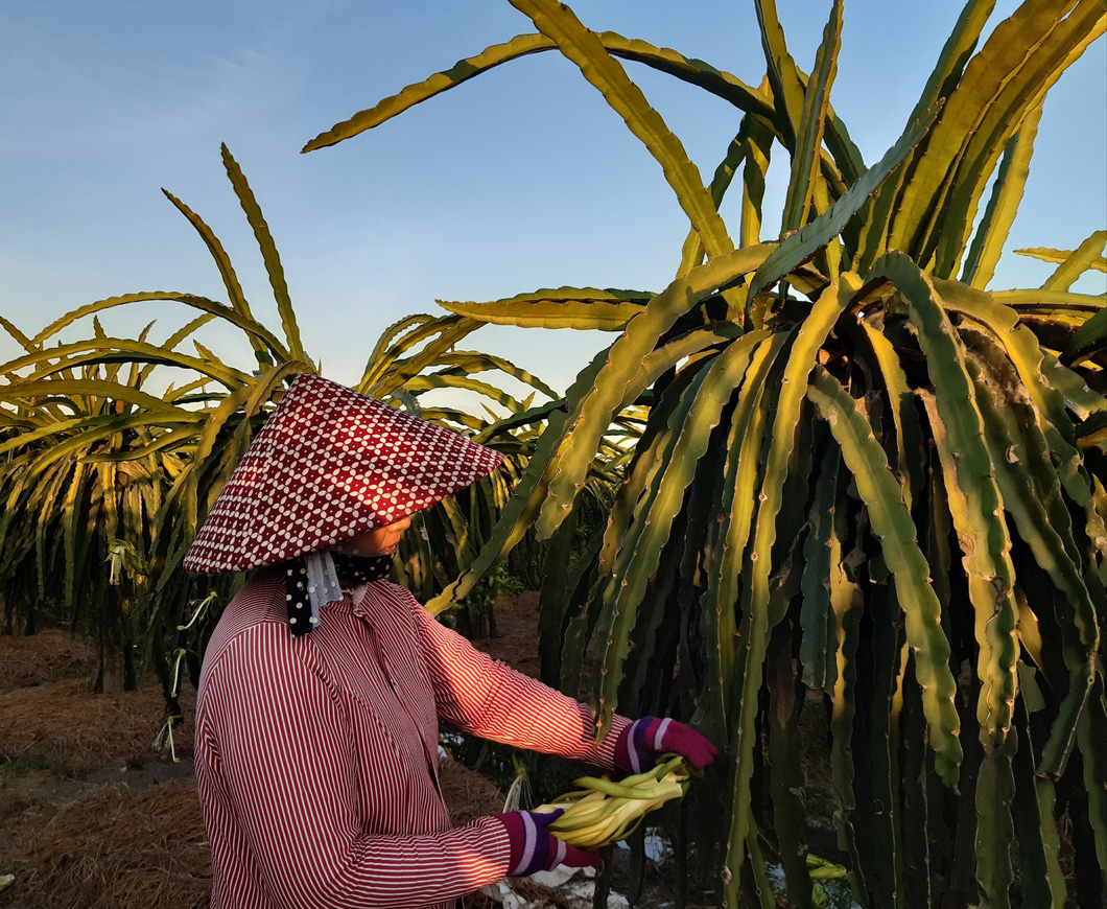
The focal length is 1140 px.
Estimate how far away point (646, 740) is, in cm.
175.1
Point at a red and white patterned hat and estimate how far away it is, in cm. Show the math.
Pixel: (330, 478)
Edges: (188, 551), (456, 433)
Span in the image = sqrt((456 - 188)^2 + (551 - 433)^2) = 293 px
Actual span: about 41.6 cm
Depth = focal length * actual span / span in the image = 1140 * 41.6 / 293 = 161.9 cm
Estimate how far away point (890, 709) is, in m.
1.526
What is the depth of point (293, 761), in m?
1.454
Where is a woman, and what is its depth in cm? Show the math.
Pixel: (362, 676)
Edges: (296, 380), (410, 907)
Span in the image = sqrt((410 - 296)^2 + (907 - 380)^2) = 539 px
Actual span: about 74.9 cm
Depth = focal length * actual span / span in the image = 1140 * 74.9 / 539 = 158.4 cm
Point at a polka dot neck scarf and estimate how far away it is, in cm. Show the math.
Pixel: (326, 582)
Edges: (288, 605), (390, 555)
Span in the image = sqrt((390 - 288)^2 + (605 - 555)^2) = 114 px
Actual span: about 15.5 cm
Depth = focal length * actual span / span in the image = 1140 * 15.5 / 114 = 155.0 cm
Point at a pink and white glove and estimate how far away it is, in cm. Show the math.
Pixel: (539, 845)
Edges: (496, 818), (597, 864)
Span in the image = sqrt((597 - 496)^2 + (864 - 818)^2) = 111 px
Actual span: about 15.7 cm
Depth = focal length * actual span / span in the image = 1140 * 15.7 / 111 = 161.2 cm
